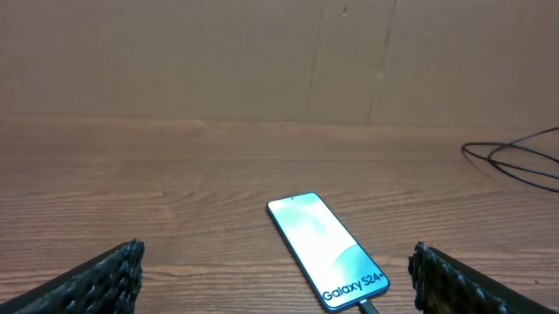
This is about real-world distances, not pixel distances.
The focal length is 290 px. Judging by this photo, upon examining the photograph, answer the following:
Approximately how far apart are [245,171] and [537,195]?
468mm

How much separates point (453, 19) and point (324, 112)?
12.24 inches

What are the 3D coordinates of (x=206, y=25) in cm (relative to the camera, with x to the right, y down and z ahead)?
(-13.4, -24.2, 52.5)

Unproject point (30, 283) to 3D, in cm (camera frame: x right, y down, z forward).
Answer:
(-22.5, 11.4, 25.8)

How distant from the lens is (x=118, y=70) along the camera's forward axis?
544mm

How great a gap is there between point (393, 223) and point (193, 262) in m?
0.248

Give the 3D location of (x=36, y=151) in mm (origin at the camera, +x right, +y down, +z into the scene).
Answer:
(-381, -8, 447)

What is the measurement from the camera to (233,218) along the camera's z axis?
353mm

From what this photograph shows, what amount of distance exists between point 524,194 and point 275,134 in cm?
42.9

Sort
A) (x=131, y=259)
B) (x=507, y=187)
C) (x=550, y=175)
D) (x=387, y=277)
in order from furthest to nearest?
1. (x=550, y=175)
2. (x=507, y=187)
3. (x=387, y=277)
4. (x=131, y=259)

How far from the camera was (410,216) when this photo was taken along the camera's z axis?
384mm

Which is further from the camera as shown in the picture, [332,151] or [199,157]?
[332,151]

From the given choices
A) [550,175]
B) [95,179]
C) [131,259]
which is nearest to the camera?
[131,259]

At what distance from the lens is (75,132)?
1.675 ft

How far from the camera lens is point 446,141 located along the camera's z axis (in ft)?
1.982

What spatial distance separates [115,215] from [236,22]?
38.7 centimetres

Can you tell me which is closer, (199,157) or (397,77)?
(199,157)

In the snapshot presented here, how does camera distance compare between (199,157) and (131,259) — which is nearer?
(131,259)

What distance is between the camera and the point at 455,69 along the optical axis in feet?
2.005

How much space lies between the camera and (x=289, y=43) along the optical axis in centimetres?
55.5

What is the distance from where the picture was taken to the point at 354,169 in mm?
476

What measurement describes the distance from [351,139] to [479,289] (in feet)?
1.706

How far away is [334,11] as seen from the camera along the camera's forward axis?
1.763 feet
